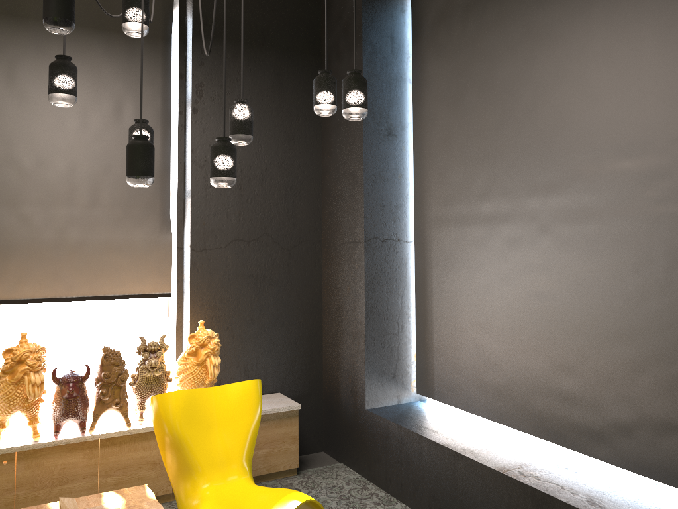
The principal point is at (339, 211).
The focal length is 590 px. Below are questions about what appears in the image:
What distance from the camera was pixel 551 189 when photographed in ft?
11.0

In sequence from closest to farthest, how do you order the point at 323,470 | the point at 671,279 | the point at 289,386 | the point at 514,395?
the point at 671,279 < the point at 514,395 < the point at 323,470 < the point at 289,386

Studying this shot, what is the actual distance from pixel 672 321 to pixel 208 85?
11.4ft

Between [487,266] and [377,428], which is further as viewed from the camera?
[377,428]

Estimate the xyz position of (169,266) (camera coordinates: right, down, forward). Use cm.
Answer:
(-131, 42, 451)

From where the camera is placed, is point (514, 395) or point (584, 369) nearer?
point (584, 369)

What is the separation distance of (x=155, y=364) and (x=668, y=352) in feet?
9.57

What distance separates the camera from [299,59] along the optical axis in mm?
4904

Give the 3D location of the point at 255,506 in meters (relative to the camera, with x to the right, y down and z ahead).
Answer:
(-0.43, 1.49, 2.97)

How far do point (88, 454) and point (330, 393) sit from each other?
6.07ft

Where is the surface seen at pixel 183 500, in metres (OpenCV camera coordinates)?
(-0.83, 1.55, 3.14)

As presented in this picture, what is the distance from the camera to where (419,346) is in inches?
173

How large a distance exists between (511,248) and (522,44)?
124 centimetres

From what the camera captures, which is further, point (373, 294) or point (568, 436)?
point (373, 294)

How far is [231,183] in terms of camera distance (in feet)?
101

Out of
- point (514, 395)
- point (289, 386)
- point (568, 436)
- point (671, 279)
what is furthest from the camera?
point (289, 386)

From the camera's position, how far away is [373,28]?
175 inches

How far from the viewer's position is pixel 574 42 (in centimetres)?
322

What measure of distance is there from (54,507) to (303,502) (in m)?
1.36

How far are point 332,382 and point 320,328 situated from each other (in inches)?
17.6

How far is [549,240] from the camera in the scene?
3.34m

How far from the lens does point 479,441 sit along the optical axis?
11.6 feet

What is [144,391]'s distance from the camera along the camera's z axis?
381 centimetres
